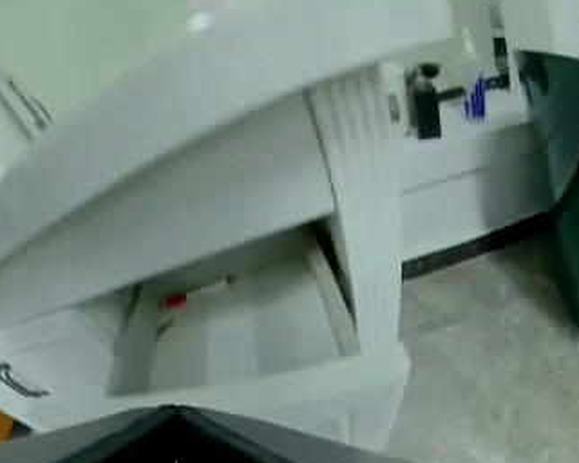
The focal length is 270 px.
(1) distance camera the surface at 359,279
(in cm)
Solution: about 24.9 cm
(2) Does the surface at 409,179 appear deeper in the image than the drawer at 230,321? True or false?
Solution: true
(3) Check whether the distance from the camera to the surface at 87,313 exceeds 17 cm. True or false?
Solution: true
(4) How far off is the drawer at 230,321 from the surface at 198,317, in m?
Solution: about 0.050 m
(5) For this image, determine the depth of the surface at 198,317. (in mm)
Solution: about 340 mm
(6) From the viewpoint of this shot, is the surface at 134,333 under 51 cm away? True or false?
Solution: true
